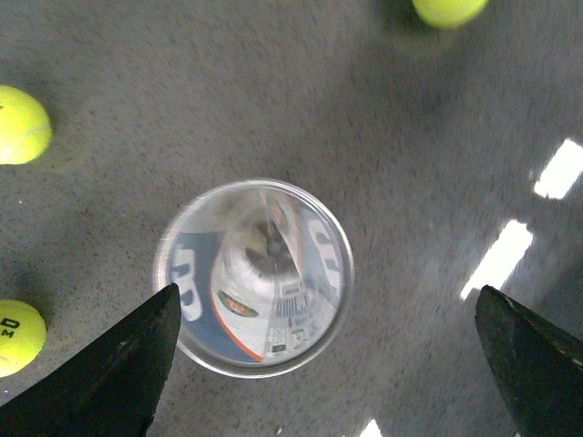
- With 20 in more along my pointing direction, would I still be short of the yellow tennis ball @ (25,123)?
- no
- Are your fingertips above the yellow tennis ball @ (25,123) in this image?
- no
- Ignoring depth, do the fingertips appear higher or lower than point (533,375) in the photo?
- higher
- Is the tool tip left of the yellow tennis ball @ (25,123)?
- no
